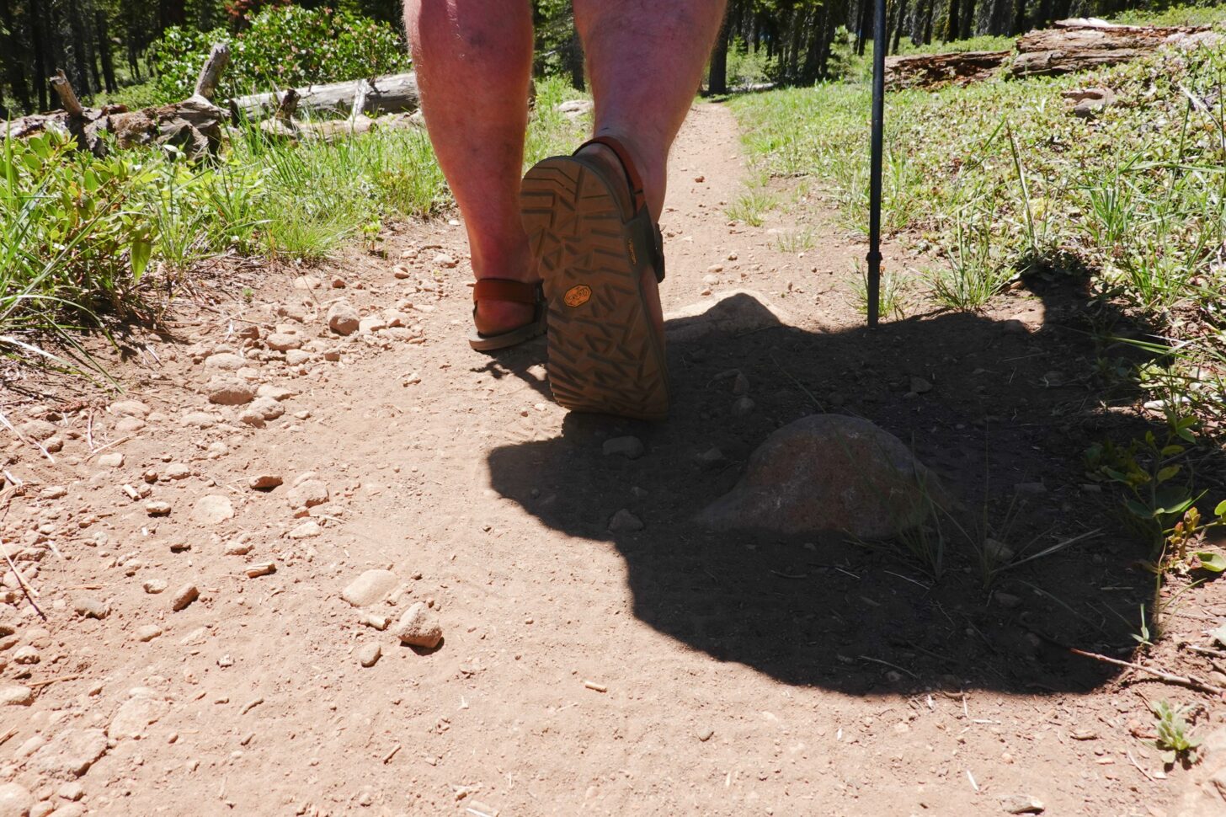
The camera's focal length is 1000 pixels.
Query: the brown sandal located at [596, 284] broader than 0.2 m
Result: No
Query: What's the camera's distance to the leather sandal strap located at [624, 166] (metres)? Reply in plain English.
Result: Seen from the camera, the leather sandal strap located at [624, 166] lies at a depth of 0.901 m.
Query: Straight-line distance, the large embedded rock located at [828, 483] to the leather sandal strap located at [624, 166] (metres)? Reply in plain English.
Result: distance from the large embedded rock located at [828, 483] to the leather sandal strap located at [624, 166] is roughly 0.337 m
